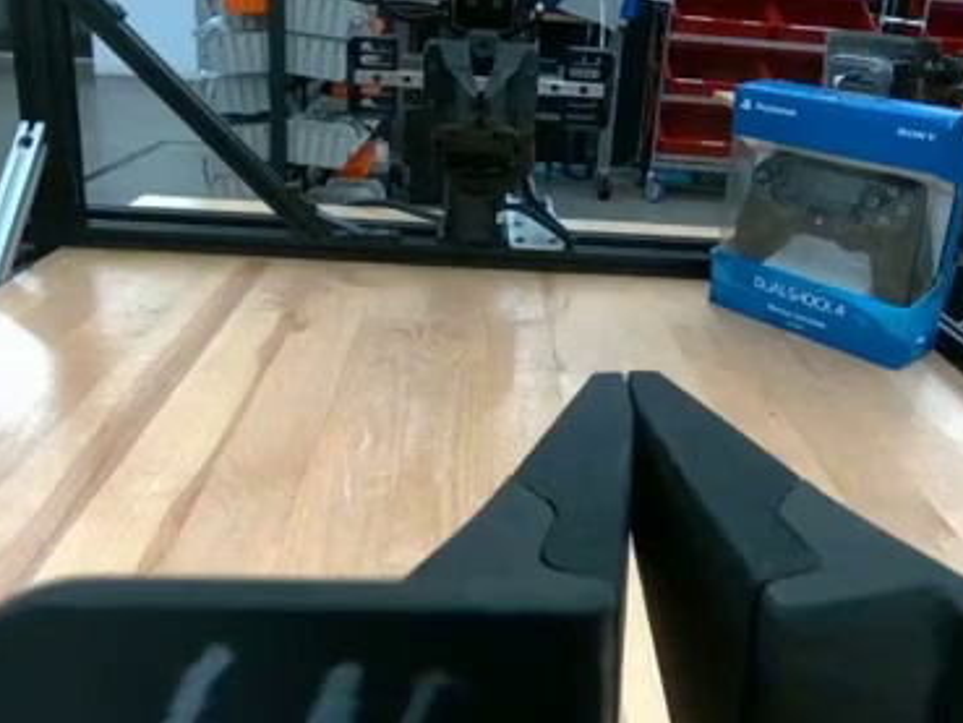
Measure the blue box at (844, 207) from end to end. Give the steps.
Physical size ≈ 17.6 cm
Opposite edges: (823, 340), (862, 98)
Size in pixels = sqrt((862 - 823)^2 + (340 - 98)^2) = 245 px
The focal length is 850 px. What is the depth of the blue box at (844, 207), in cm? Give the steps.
Distance = focal length * physical size / size in pixels = 850 * 17.6 / 245 = 61.1 cm
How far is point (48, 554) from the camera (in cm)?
35.0
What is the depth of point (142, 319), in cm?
58.2
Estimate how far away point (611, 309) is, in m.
0.66
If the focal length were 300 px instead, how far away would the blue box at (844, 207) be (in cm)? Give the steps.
Distance = focal length * physical size / size in pixels = 300 * 17.6 / 245 = 21.6 cm
